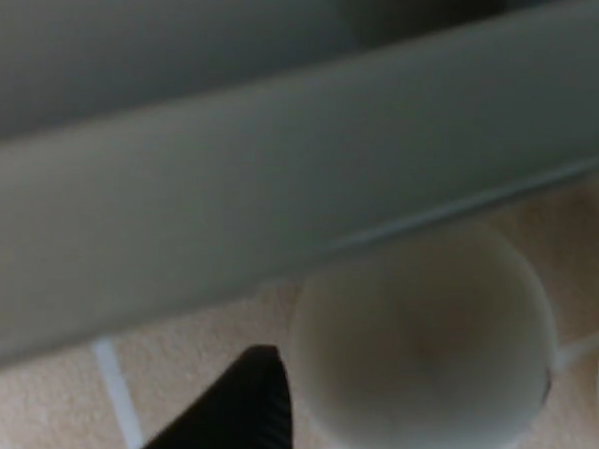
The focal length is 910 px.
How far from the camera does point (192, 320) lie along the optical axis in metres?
0.154

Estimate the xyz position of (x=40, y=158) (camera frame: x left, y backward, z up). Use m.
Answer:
(0.017, -0.066, 0.005)

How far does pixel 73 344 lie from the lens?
6.6cm

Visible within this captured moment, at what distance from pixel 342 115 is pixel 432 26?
0.103 meters

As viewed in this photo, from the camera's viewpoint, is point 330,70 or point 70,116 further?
point 70,116

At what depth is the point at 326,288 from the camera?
13.0cm

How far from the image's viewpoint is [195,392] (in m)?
0.153

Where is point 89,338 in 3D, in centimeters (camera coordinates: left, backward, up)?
(1.4, -6.6, -0.8)

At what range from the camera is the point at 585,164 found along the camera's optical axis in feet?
0.234

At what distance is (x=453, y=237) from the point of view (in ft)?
0.422

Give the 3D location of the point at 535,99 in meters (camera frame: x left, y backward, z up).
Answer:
(-0.019, -0.071, 0.010)

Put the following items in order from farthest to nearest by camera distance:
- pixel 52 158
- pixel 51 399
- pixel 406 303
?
pixel 51 399 > pixel 406 303 > pixel 52 158

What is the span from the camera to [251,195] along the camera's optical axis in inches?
2.65

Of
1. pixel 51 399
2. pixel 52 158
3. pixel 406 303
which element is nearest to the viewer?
pixel 52 158

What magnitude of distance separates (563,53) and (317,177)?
23 millimetres

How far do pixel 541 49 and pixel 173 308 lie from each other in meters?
0.035

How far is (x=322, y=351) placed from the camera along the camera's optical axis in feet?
0.420

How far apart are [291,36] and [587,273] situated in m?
0.069

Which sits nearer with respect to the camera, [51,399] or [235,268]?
[235,268]

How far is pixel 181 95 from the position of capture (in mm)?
158

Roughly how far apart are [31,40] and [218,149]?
0.099 metres

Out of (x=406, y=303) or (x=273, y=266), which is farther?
(x=406, y=303)

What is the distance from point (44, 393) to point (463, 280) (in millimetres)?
69
